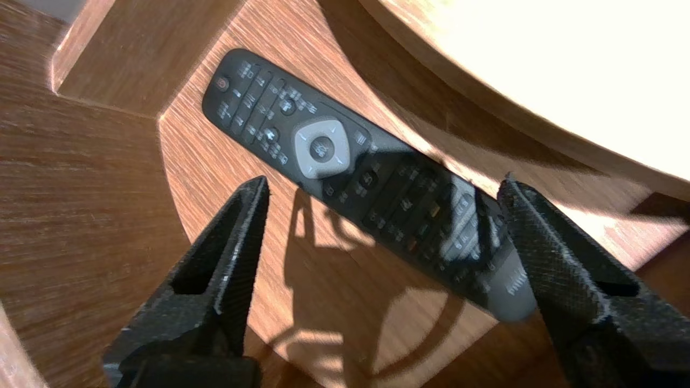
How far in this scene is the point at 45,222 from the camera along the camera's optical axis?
0.147m

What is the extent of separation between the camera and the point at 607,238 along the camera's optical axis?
6.53 inches

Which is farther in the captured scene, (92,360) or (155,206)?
(155,206)

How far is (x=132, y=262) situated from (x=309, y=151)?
0.348 feet

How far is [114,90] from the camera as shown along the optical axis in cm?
18.5

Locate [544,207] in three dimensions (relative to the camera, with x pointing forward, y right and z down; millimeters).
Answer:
(96, 55, 3)

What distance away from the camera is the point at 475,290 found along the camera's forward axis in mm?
172

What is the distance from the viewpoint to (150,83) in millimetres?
198

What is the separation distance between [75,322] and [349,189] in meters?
0.130

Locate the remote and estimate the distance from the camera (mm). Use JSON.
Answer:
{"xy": [324, 151], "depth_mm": 181}

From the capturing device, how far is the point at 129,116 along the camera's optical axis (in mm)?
201

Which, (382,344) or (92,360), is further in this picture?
(382,344)

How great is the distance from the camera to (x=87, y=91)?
0.174 m

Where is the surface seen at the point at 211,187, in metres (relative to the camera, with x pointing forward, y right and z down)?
(0.215, -0.084, -0.005)

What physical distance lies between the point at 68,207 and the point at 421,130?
17.3 centimetres

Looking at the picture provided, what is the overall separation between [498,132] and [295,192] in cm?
11.4

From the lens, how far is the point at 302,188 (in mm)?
188
